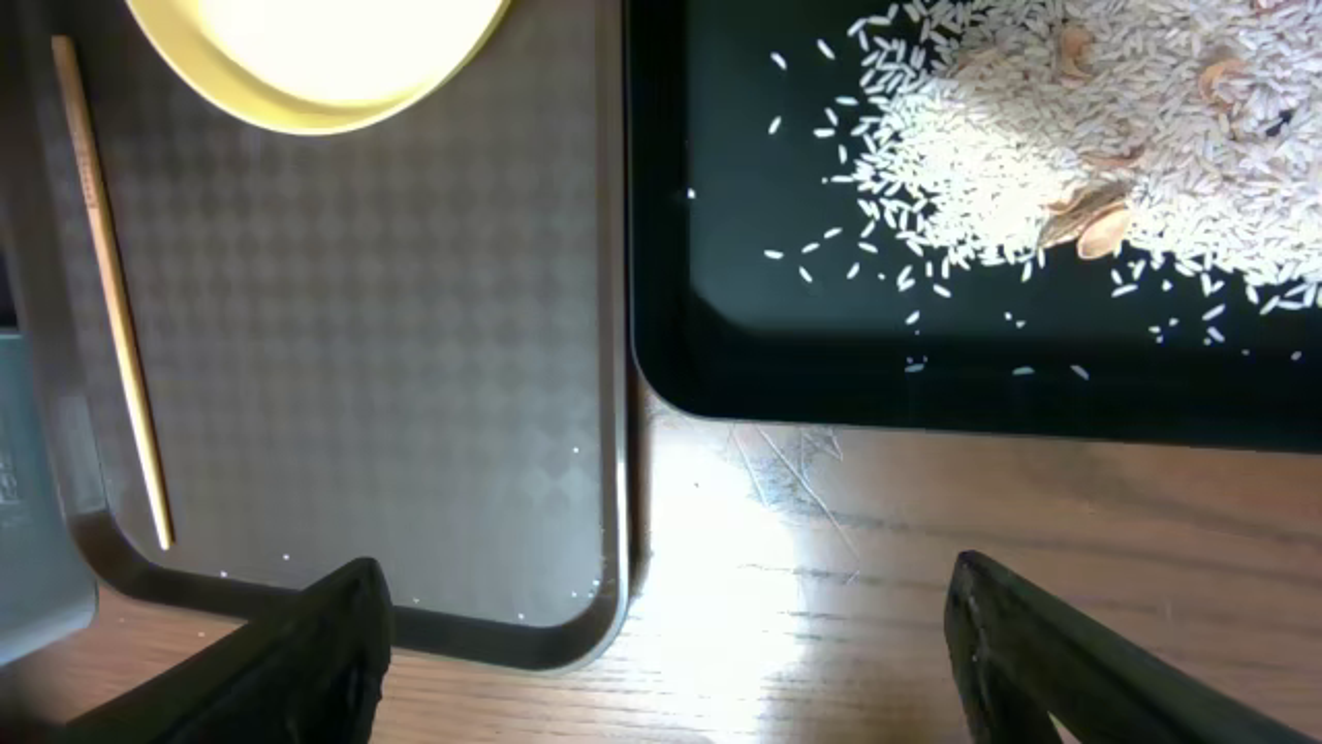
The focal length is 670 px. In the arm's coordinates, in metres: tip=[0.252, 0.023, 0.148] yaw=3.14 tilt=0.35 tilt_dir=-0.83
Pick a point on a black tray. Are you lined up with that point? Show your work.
Black tray: at (759, 344)
Where the gripper would land: (749, 414)
Gap right in the image ~ -0.001 m
Gap up in the image ~ 0.018 m
Image right, in the arm's axes = (cos(yaw), sin(yaw)) = (cos(3.14), sin(3.14)) = (-1.000, 0.002)
Image up, in the arm's axes = (-sin(yaw), cos(yaw)) = (-0.002, -1.000)
Move = gap right * image right + gap up * image up = -0.001 * (-1.000, 0.002) + 0.018 * (-0.002, -1.000) = (0.001, -0.018) m
Target = tip + move = (0.252, 0.023) + (0.001, -0.018) = (0.253, 0.005) m
Distance to move = sqrt(0.001**2 + (-0.018)**2) = 0.018 m
Lined up (within 0.02 m)? 0.018 < 0.02, so yes
